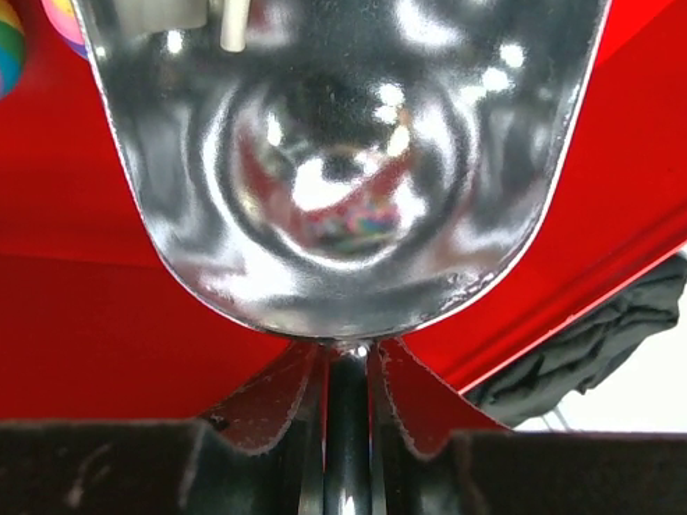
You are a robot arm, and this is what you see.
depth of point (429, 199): 0.08 metres
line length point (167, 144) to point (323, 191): 0.02 metres
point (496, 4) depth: 0.06 metres
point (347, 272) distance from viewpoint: 0.08 metres
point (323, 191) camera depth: 0.08 metres
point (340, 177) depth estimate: 0.08 metres
